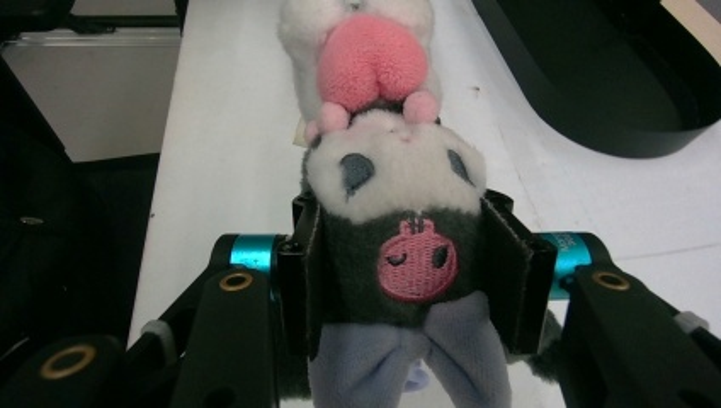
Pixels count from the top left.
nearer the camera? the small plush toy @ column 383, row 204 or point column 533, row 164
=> The small plush toy @ column 383, row 204, I think.
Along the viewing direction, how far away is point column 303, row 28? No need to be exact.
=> Estimated at 9 cm.
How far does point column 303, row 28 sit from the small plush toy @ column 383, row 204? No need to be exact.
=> roughly 5 cm
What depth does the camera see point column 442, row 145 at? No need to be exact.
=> I'd estimate 8 cm.
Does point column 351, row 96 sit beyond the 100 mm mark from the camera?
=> no
